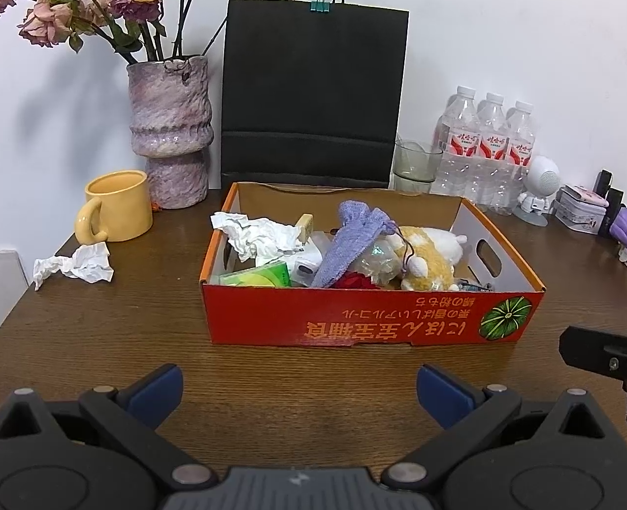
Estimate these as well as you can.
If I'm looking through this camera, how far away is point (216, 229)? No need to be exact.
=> The estimated depth of point (216, 229) from the camera is 0.36 m.
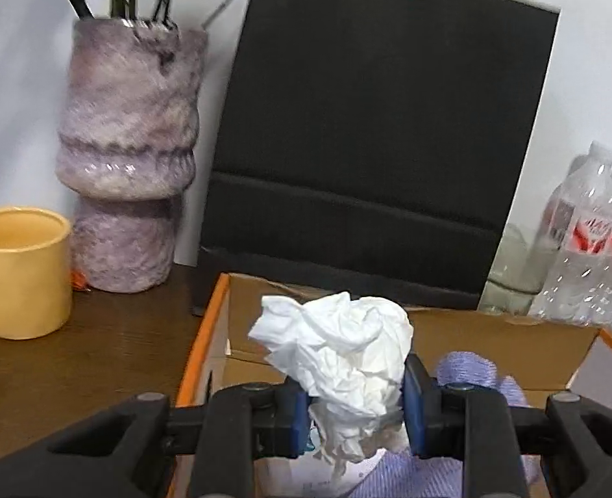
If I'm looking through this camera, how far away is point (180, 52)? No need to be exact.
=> The estimated depth of point (180, 52) from the camera is 0.36 m.
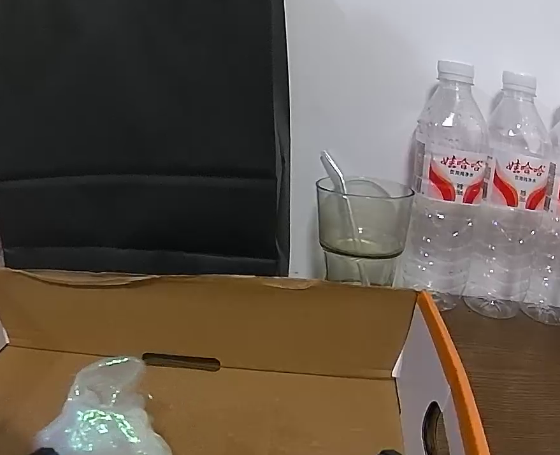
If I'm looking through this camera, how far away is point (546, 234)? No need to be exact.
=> The estimated depth of point (546, 234) from the camera is 0.39 m.
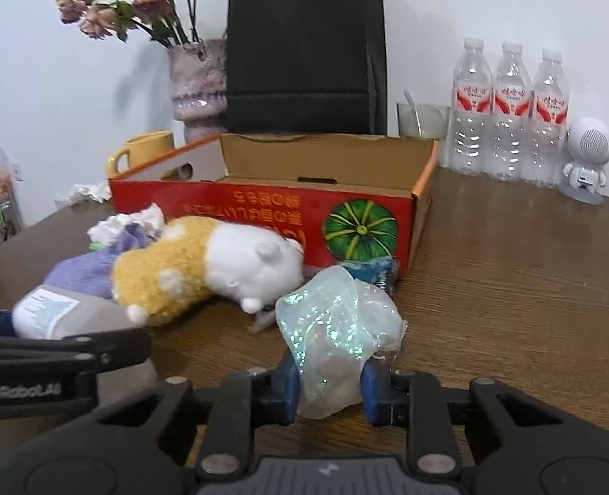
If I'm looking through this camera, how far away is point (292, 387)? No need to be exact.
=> The estimated depth of point (292, 387) from the camera is 0.10 m.
